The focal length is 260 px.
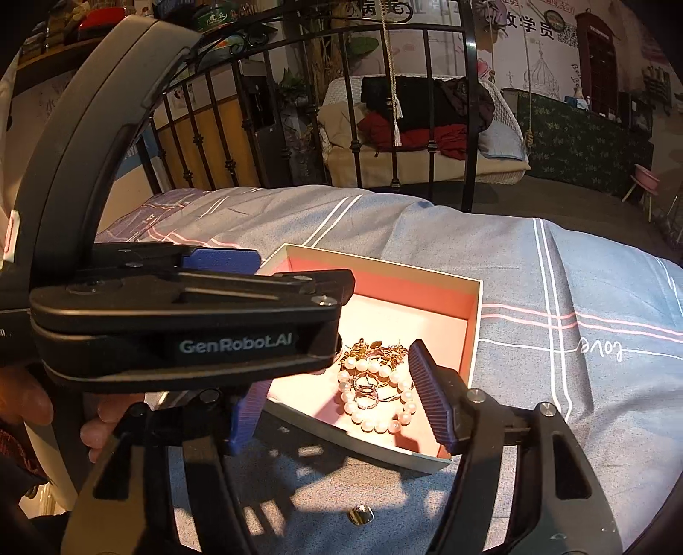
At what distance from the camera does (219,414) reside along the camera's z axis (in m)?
0.07

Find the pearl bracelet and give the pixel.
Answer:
[376, 401]

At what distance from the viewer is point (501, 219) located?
0.34 meters

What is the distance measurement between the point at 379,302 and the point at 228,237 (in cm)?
24.4

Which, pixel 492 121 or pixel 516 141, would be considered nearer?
pixel 516 141

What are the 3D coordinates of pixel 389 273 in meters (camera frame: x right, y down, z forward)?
(0.045, -0.002, 0.234)

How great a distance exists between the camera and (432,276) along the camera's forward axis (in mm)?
215

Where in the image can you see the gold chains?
(376,348)

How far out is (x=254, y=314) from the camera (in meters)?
0.06

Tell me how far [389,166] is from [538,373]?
114.7 cm

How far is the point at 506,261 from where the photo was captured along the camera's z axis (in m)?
0.27

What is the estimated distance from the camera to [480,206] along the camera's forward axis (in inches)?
52.85

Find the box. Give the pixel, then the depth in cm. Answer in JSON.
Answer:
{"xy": [474, 325], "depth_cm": 17.3}

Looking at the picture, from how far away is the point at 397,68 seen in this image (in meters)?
1.69

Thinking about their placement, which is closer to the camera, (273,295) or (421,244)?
(273,295)

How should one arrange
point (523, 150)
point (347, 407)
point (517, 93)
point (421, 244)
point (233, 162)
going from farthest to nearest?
point (517, 93), point (523, 150), point (233, 162), point (421, 244), point (347, 407)

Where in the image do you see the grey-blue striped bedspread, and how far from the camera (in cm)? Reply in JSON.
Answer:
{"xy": [555, 299], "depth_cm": 21.5}

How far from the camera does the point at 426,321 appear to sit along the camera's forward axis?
232 millimetres

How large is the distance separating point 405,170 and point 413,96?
0.49 m

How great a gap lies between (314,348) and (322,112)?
5.069ft

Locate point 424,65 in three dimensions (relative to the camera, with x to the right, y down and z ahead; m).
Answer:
(0.714, -1.775, 1.600)
